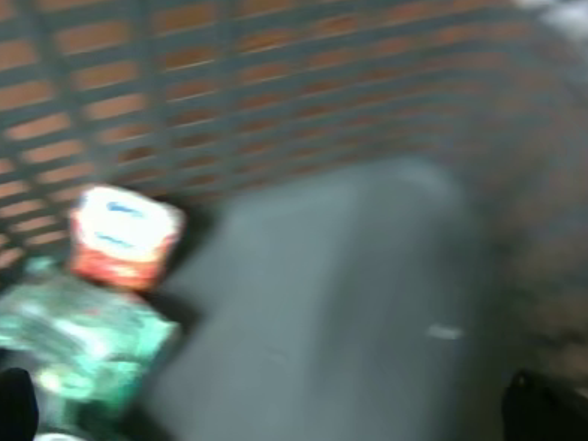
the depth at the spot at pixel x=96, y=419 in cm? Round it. 27
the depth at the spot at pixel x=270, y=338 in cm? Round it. 34
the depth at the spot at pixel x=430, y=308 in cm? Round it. 36
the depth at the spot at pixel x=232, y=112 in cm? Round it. 26
